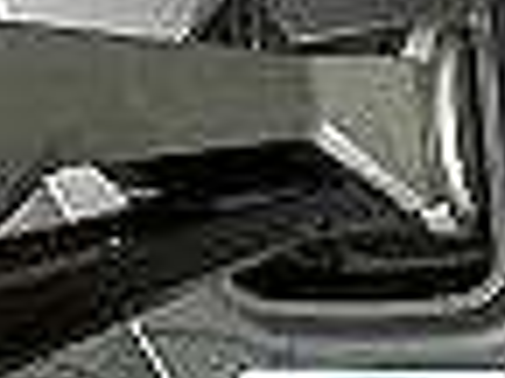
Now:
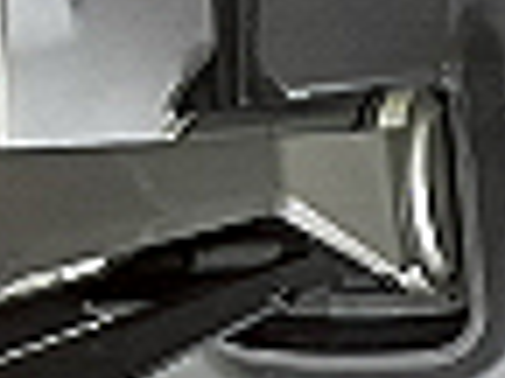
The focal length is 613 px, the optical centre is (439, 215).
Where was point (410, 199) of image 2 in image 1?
[438, 134]
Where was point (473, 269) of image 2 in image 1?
[500, 211]
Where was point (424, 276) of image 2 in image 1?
[452, 215]
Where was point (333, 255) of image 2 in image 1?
[361, 185]
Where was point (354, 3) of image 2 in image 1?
out of view
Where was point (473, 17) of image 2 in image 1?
out of view
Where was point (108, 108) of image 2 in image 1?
hidden
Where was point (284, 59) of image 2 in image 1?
[297, 5]
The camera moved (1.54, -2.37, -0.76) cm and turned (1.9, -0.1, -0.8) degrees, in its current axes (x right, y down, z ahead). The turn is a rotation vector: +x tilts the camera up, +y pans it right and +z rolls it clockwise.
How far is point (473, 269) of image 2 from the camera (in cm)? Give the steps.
Same point in image 1: (500, 211)
Lens distortion: small
With the camera's turn undone = (500, 211) rotated by (-1.9, 0.1, 0.8) degrees = (501, 232)
Parallax in y = 232 - 269 = -37 px
Pixels from centre = 232 - 215 = 17 px
Depth = (focal length * move down - pixels from centre * move ahead) / parallax = (613 * (-2.37) - 17 * (-0.76)) / (-37) = (-1452.81 - (-12.92)) / (-37) = -1439.89 / (-37) = 38.9 cm
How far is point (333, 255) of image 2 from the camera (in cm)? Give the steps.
Same point in image 1: (361, 185)
Lens distortion: small
With the camera's turn undone = (361, 185) rotated by (-1.9, 0.1, 0.8) degrees = (362, 204)
Parallax in y = 204 - 255 = -51 px
Pixels from centre = 204 - 215 = -11 px
Depth = (focal length * move down - pixels from centre * move ahead) / parallax = (613 * (-2.37) - (-11) * (-0.76)) / (-51) = (-1452.81 - 8.36) / (-51) = -1461.17 / (-51) = 28.7 cm
